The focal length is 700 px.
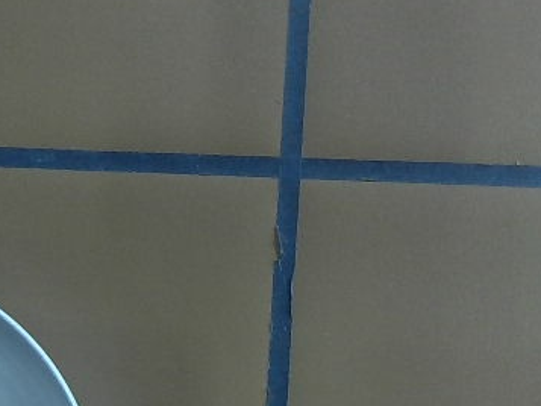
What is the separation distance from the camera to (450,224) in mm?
345

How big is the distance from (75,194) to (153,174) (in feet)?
0.134

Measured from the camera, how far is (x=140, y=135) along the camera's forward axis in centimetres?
34.5

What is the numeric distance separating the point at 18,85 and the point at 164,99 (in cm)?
7.4

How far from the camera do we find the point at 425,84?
0.350 meters

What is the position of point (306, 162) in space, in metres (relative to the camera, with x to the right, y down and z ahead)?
(0.017, -0.019, 0.346)

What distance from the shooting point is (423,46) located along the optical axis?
0.352 metres

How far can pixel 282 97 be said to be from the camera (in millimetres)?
348

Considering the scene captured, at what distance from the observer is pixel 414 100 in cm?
35.0

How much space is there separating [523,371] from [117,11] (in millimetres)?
262

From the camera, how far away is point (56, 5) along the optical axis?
34.9 centimetres

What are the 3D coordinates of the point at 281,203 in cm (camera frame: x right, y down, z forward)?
(0.5, 0.0, 34.4)

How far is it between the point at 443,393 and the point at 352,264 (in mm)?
75

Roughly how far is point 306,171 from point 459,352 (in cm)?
11.2

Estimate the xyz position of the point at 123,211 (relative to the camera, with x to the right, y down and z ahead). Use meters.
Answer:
(-0.072, 0.004, 0.342)

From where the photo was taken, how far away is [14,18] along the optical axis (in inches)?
13.71

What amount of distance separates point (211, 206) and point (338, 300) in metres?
0.076

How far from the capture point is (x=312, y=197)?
0.345 meters
